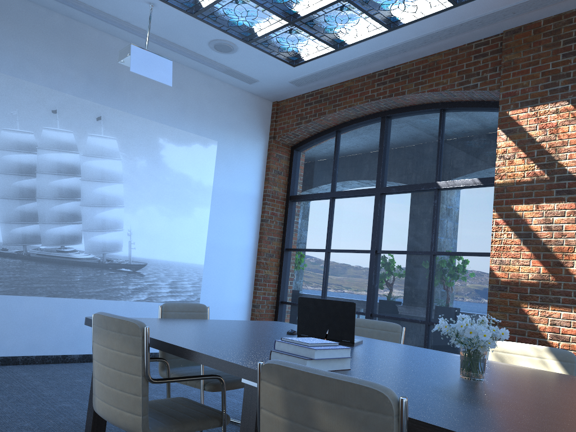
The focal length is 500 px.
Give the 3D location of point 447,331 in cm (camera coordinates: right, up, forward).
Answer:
(75, -45, 234)

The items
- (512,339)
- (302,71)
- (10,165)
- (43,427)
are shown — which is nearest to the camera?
(43,427)

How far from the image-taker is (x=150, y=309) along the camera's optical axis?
21.4 ft

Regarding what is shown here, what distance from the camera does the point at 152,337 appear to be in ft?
8.87

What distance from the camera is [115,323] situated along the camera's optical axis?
2518 millimetres

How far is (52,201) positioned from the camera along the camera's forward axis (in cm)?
569

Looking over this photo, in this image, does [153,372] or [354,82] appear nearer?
[153,372]

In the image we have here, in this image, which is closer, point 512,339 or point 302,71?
point 512,339

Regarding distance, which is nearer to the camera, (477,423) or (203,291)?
(477,423)

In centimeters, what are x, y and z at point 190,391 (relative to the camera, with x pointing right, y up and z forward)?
(-98, -156, 498)

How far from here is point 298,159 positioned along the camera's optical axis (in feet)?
26.4

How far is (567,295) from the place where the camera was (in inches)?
175

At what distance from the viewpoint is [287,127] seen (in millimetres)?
7639

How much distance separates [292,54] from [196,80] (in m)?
1.53

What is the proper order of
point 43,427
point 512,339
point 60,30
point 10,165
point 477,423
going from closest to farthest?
point 477,423, point 43,427, point 512,339, point 10,165, point 60,30

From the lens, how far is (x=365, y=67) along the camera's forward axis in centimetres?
638

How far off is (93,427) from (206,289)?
12.6ft

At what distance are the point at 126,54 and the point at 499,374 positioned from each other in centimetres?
453

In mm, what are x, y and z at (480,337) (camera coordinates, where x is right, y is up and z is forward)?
(841, -446, 2182)

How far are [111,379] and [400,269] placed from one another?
14.6ft

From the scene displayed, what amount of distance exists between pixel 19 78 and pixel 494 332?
5485 millimetres

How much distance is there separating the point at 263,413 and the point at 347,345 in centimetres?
162

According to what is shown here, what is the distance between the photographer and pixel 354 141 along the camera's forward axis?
7196mm
